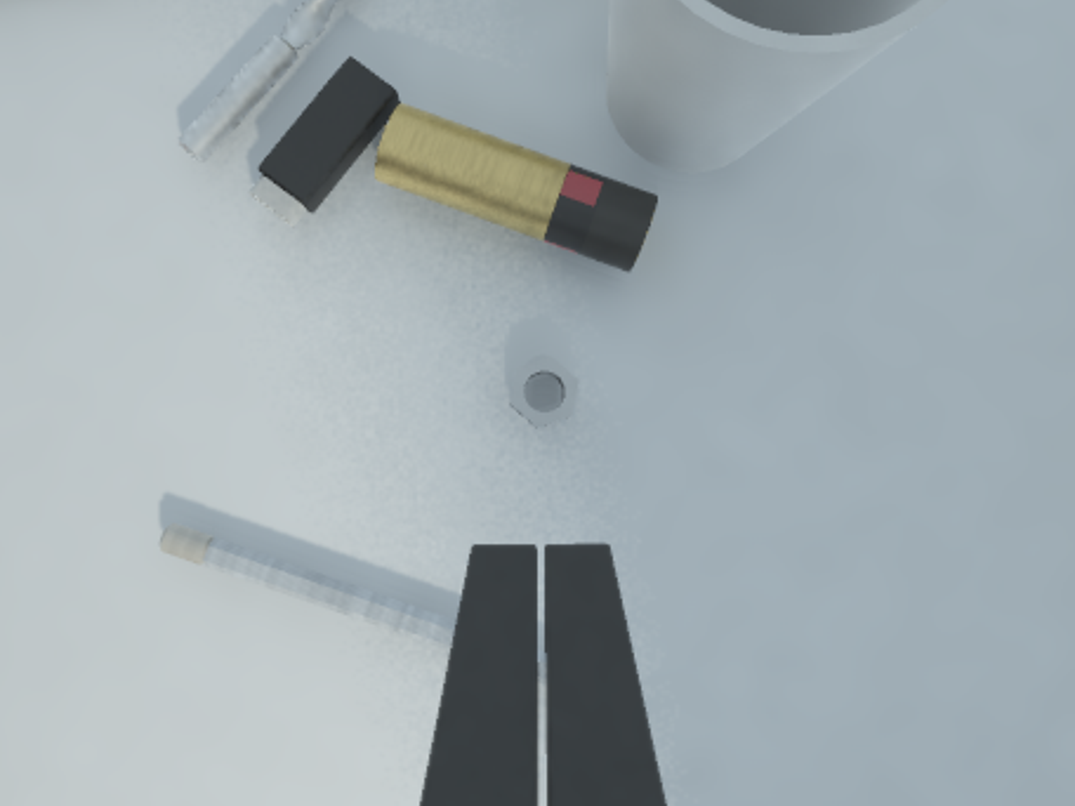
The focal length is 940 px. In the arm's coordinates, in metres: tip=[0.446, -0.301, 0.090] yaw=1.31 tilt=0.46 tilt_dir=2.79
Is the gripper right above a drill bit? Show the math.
Drill bit: pixel (286, 43)
Spot straight below the gripper: (517, 527)
Error right in the picture ≈ -0.059 m
Error up in the picture ≈ 0.126 m
Picture right, in the arm's axes = (cos(yaw), sin(yaw)) = (cos(1.31), sin(1.31)) = (0.258, 0.966)
Picture up, in the arm's axes = (-sin(yaw), cos(yaw)) = (-0.966, 0.258)
Move = error right · picture right + error up · picture up = -0.059 · (0.258, 0.966) + 0.126 · (-0.966, 0.258) = (-0.137, -0.024) m
Goal = tip + move = (0.446, -0.301) + (-0.137, -0.024) = (0.309, -0.325) m
Length of the move = √((-0.137)² + (-0.024)²) = 0.139 m
Lined up (within 0.02 m)? 0.139 ≥ 0.02, so no
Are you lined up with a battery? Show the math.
Battery: pixel (515, 187)
Spot straight below the gripper: (517, 527)
Error right in the picture ≈ -0.001 m
Error up in the picture ≈ 0.084 m
Picture right, in the arm's axes = (cos(yaw), sin(yaw)) = (cos(1.31), sin(1.31)) = (0.258, 0.966)
Picture up, in the arm's axes = (-sin(yaw), cos(yaw)) = (-0.966, 0.258)
Move = error right · picture right + error up · picture up = -0.001 · (0.258, 0.966) + 0.084 · (-0.966, 0.258) = (-0.081, 0.021) m
Goal = tip + move = (0.446, -0.301) + (-0.081, 0.021) = (0.365, -0.280) m
Length of the move = √((-0.081)² + 0.021²) = 0.084 m
Lined up (within 0.02 m)? 0.084 ≥ 0.02, so no
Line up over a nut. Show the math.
Nut: pixel (555, 373)
Spot straight below the gripper: (517, 527)
Error right in the picture ≈ 0.010 m
Error up in the picture ≈ 0.039 m
Picture right, in the arm's axes = (cos(yaw), sin(yaw)) = (cos(1.31), sin(1.31)) = (0.258, 0.966)
Picture up, in the arm's axes = (-sin(yaw), cos(yaw)) = (-0.966, 0.258)
Move = error right · picture right + error up · picture up = 0.010 · (0.258, 0.966) + 0.039 · (-0.966, 0.258) = (-0.035, 0.020) m
Goal = tip + move = (0.446, -0.301) + (-0.035, 0.020) = (0.411, -0.281) m
Length of the move = √((-0.035)² + 0.020²) = 0.040 m
Lined up already (within 0.02 m)? 0.040 ≥ 0.02, so no
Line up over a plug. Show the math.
Plug: pixel (324, 142)
Spot straight below the gripper: (517, 527)
Error right in the picture ≈ -0.049 m
Error up in the picture ≈ 0.099 m
Picture right, in the arm's axes = (cos(yaw), sin(yaw)) = (cos(1.31), sin(1.31)) = (0.258, 0.966)
Picture up, in the arm's axes = (-sin(yaw), cos(yaw)) = (-0.966, 0.258)
Move = error right · picture right + error up · picture up = -0.049 · (0.258, 0.966) + 0.099 · (-0.966, 0.258) = (-0.108, -0.022) m
Goal = tip + move = (0.446, -0.301) + (-0.108, -0.022) = (0.338, -0.323) m
Length of the move = √((-0.108)² + (-0.022)²) = 0.110 m
Lined up already (within 0.02 m)? 0.110 ≥ 0.02, so no
